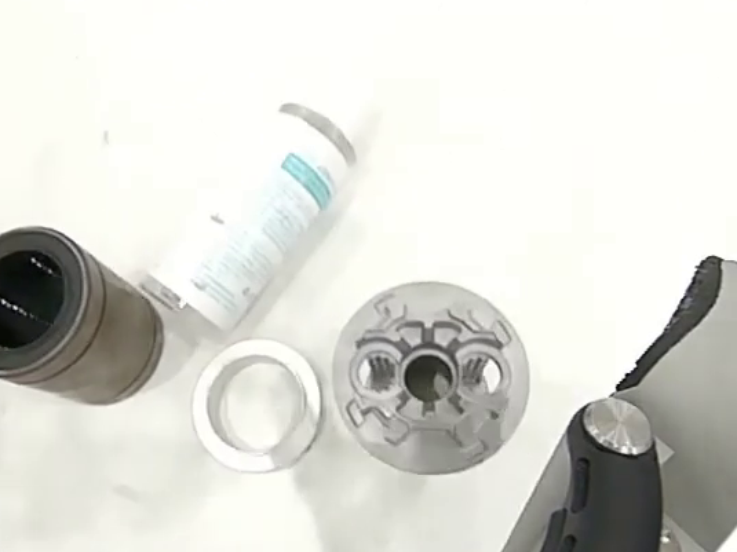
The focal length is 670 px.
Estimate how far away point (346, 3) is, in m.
0.322
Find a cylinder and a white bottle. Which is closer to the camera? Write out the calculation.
Cylinder: at (79, 322), depth ≈ 21.3 cm
White bottle: at (250, 226), depth ≈ 24.7 cm
Compare the depths: 21.3 < 24.7
Answer: cylinder
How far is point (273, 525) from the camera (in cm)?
24.5
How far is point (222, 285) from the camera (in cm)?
24.4
